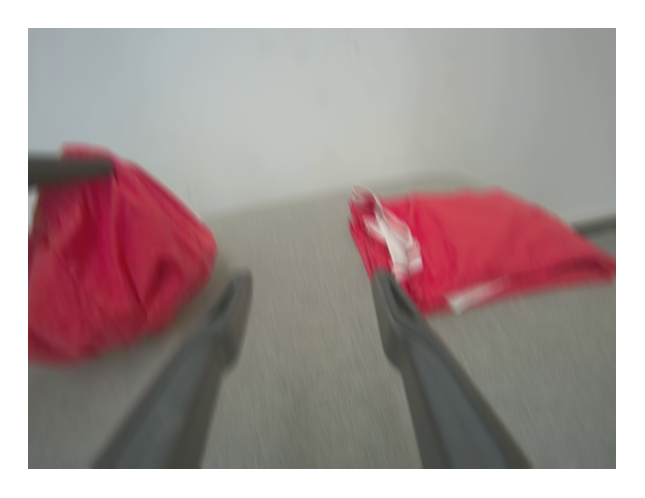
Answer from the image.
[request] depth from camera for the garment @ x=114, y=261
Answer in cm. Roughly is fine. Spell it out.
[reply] twenty centimetres
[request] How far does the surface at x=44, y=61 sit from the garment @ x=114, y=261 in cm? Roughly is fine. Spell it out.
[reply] fifty-six centimetres
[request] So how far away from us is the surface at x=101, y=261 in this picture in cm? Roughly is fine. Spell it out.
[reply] nineteen centimetres
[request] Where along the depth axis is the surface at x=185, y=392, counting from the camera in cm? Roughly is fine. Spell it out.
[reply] six centimetres
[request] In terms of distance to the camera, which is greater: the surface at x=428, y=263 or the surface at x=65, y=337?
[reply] the surface at x=428, y=263
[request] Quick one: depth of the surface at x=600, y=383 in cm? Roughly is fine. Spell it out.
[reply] seventeen centimetres
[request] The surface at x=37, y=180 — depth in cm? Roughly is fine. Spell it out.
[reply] sixteen centimetres
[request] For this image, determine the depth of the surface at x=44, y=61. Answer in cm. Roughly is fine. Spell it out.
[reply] fifty-one centimetres
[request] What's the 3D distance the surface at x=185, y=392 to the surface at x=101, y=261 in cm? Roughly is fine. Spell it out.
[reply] seventeen centimetres
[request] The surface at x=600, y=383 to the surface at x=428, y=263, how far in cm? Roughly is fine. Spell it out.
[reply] thirteen centimetres
